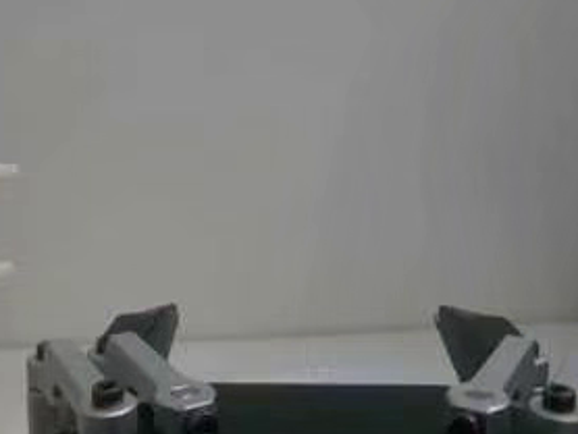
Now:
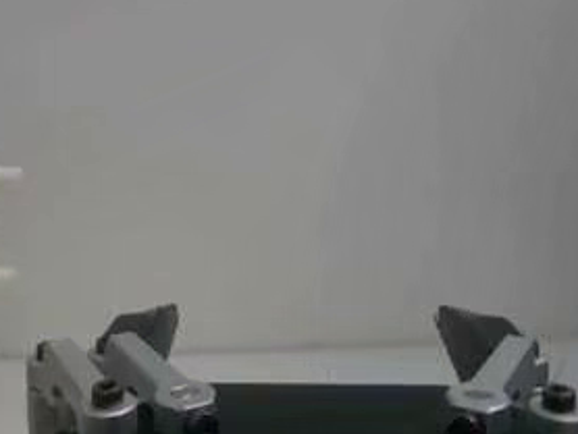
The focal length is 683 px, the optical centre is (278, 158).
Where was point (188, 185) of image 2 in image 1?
[176, 176]
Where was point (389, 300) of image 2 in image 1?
[373, 287]
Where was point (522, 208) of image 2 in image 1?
[503, 198]
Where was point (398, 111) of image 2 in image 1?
[382, 103]
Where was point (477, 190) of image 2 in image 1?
[459, 180]
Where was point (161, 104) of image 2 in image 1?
[149, 97]
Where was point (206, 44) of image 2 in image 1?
[194, 37]
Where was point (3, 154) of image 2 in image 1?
out of view
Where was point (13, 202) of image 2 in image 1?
[3, 193]
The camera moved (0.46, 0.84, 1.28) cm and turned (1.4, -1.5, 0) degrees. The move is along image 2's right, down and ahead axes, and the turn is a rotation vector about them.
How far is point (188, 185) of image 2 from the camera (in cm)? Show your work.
In image 1: (176, 176)
Lens distortion: small
Without the rotation = (176, 176) rotated by (-1.4, 1.5, 0) degrees = (194, 193)
Shift in y = 193 - 185 = 8 px, too small to triangulate
Estimated depth ≈ 69.6 cm
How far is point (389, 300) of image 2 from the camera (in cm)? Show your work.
In image 1: (373, 287)
Lens distortion: small
Without the rotation = (373, 287) rotated by (-1.4, 1.5, 0) degrees = (392, 305)
Shift in y = 305 - 300 = 5 px, too small to triangulate
Estimated depth ≈ 69.9 cm
